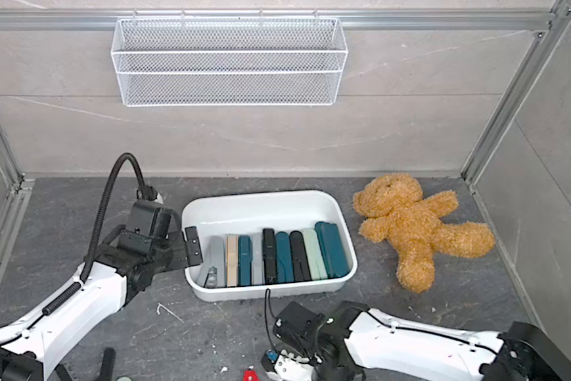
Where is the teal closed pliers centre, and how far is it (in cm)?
(244, 271), 100.8 cm
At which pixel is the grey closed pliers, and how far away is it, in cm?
(257, 244), 105.0 cm
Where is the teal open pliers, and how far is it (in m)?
(282, 239), 1.067 m
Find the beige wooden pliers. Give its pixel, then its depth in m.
(232, 240), 1.059 m
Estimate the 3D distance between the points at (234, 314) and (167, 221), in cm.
34.5
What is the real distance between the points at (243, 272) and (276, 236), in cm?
12.6
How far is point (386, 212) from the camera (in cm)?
108.0
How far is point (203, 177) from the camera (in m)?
1.235
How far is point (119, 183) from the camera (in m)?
0.666
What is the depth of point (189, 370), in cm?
90.8
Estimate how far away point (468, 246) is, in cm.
94.0
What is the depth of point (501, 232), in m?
1.178
